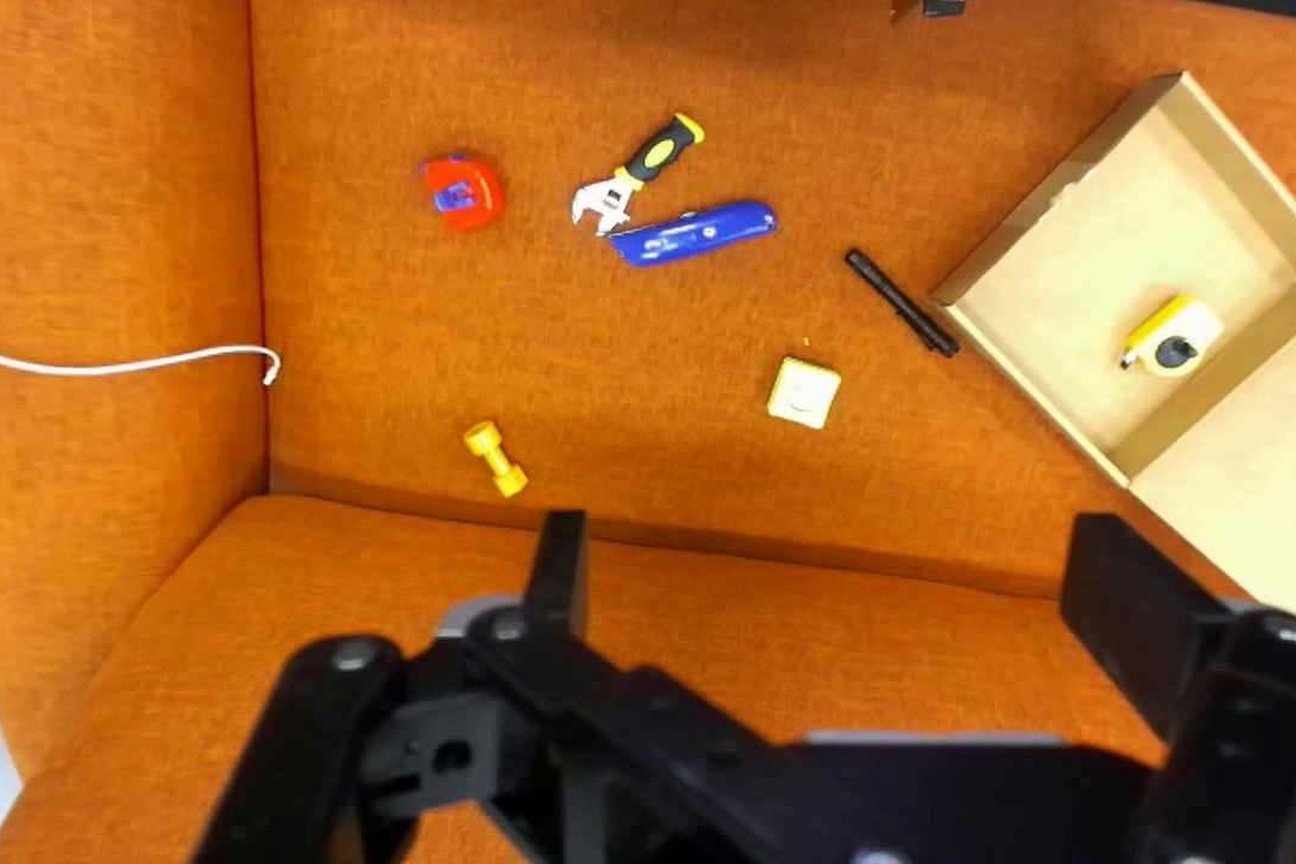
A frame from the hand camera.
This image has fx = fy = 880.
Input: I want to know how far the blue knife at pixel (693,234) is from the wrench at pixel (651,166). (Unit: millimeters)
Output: 66 mm
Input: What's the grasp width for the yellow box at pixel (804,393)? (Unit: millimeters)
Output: 57 mm
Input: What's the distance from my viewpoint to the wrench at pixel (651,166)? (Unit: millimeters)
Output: 737 mm
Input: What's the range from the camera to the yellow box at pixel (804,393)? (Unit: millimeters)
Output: 795 mm
